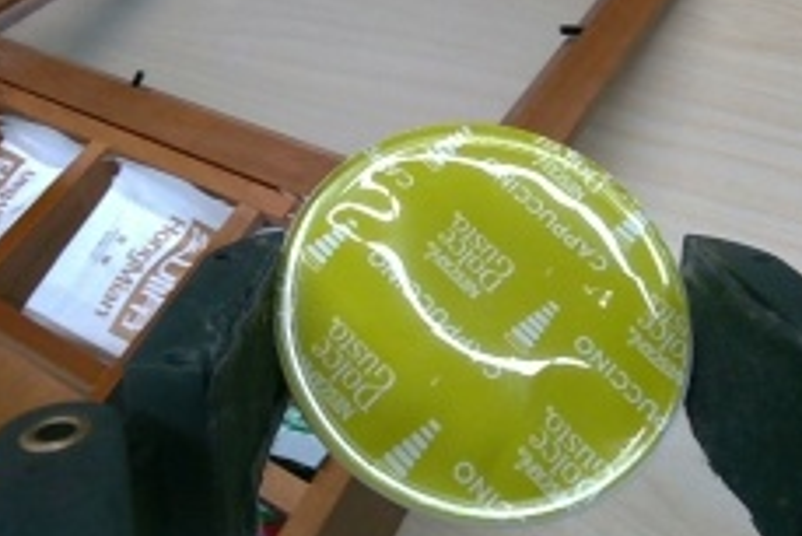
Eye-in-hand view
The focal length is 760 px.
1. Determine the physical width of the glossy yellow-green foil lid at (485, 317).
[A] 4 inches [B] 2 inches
B
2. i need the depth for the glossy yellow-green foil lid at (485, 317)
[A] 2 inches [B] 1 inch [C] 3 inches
C
